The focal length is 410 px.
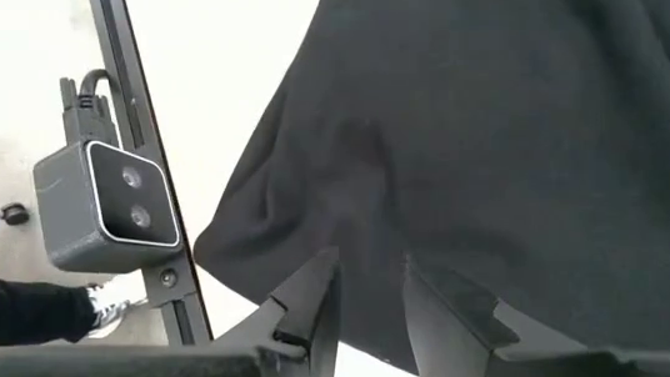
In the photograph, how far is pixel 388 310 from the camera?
16.7 centimetres

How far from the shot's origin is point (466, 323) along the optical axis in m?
0.066

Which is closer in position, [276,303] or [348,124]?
[276,303]

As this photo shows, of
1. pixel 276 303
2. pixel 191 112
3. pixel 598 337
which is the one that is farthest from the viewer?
pixel 191 112

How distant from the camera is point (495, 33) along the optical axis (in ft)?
0.614

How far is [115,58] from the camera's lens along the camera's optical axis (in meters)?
0.229

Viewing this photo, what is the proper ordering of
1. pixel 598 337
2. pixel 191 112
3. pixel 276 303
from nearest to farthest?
1. pixel 276 303
2. pixel 598 337
3. pixel 191 112

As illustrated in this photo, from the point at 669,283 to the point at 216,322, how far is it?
0.600 ft

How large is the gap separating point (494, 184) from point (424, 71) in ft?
0.202

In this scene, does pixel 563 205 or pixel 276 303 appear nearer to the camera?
pixel 276 303

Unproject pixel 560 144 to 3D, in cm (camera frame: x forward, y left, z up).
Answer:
(17.2, -9.6, 1.9)

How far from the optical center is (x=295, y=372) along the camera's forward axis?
50mm

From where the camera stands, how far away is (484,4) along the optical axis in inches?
7.45

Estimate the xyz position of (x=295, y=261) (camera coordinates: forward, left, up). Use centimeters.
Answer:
(18.0, 1.8, -3.3)

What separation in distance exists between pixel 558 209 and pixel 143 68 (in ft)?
0.724

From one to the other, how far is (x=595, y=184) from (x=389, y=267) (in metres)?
0.091

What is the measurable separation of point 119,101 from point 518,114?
7.95 inches

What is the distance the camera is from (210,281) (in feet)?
0.610

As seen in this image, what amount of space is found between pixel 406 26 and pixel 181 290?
164 mm

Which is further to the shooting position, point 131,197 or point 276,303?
point 131,197

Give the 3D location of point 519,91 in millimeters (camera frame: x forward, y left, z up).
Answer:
(179, -81, 42)

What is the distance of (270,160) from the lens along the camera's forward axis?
19.4 centimetres

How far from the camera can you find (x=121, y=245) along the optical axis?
150 mm
